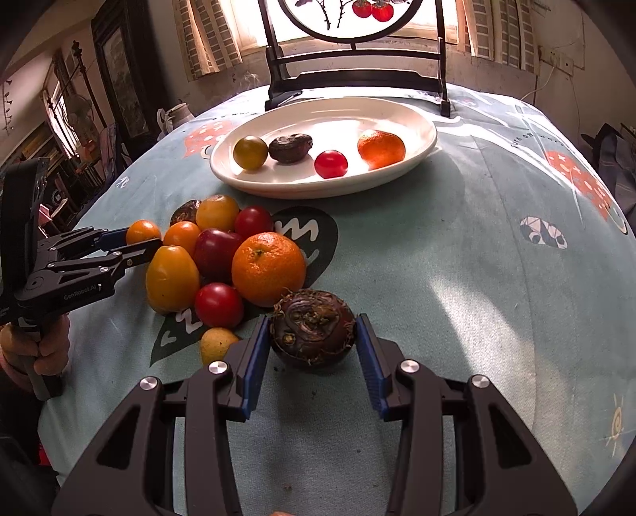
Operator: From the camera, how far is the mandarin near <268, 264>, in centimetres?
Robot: The distance between the lens and the mandarin near <268, 264> is 13.0 centimetres.
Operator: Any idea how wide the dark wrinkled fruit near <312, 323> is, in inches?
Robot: The dark wrinkled fruit near <312, 323> measures 1.5 inches across.
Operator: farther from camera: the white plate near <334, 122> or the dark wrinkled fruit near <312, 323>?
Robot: Depth comparison of the white plate near <334, 122> and the dark wrinkled fruit near <312, 323>: the farther is the white plate.
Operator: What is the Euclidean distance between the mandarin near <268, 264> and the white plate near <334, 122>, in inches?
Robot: The 3D distance between the mandarin near <268, 264> and the white plate near <334, 122> comes to 10.6 inches.
